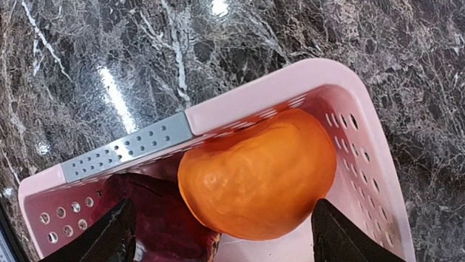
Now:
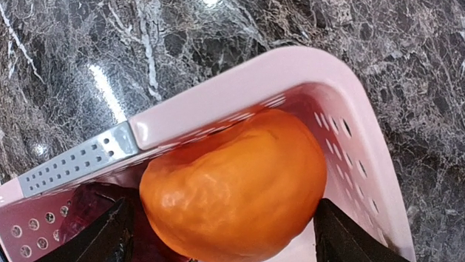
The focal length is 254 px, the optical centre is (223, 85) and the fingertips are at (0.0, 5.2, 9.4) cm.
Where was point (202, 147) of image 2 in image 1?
[231, 140]
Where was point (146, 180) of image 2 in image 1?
[186, 165]
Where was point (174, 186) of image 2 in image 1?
[216, 166]
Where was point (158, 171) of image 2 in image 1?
[199, 156]
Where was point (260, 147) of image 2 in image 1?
[287, 135]
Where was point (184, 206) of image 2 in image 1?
[224, 182]
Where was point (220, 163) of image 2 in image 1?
[255, 147]
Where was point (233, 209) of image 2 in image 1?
[265, 183]
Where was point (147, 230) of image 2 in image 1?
[180, 213]
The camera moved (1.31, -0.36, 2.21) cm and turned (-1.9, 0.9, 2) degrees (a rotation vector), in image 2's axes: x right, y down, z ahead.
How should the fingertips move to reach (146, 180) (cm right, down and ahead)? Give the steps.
Match in image 1: (186, 165)
Lens distortion: too large to triangulate
Depth ≈ 8.8 cm
Right of the camera ≈ -2.9 cm
Down from the camera ≈ 3.6 cm
From the fingertips = (right, down, depth) − fingertips = (-2.9, 3.6, 8.8) − (0.0, 5.2, 9.4) = (-2.9, -1.6, -0.6) cm
Is that point where the fingertips would close? maybe
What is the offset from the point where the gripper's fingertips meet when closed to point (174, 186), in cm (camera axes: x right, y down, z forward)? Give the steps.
Match in image 1: (216, 166)
Lens distortion: small
Without the rotation = (216, 166) rotated by (1.9, -0.9, -2) degrees = (215, 157)
Disparity in x = 215 − 174 = 41 px
Pixels from centre = 215 − 223 = -8 px
Depth = (focal length × move right − pixels from centre × move ahead) / disparity = (254 × 1.31 − (-8) × 2.21) / 41 = (332.74 − (-17.68)) / 41 = 350.42 / 41 = 8.5 cm
Right of the camera ≈ -1.8 cm
Down from the camera ≈ 3.6 cm
From the fingertips = (right, down, depth) − fingertips = (-1.8, 3.6, 8.5) − (0.0, 5.2, 9.4) = (-1.8, -1.6, -0.9) cm
Is that point where the fingertips would close? maybe
